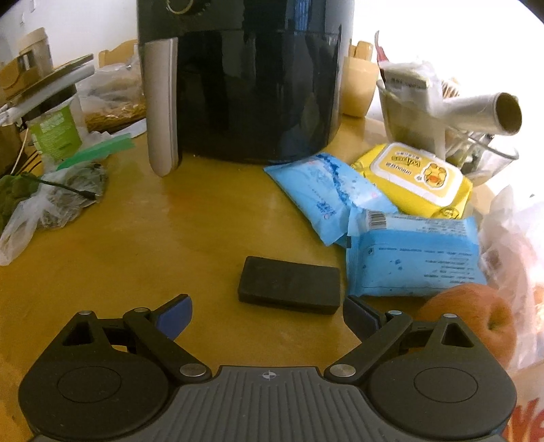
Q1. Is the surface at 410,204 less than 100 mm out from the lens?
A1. no

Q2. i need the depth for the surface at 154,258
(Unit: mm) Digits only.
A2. 194

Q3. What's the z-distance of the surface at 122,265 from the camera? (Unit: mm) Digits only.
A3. 188

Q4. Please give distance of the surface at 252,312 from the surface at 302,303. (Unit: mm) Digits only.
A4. 35

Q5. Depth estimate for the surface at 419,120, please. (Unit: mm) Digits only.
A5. 219

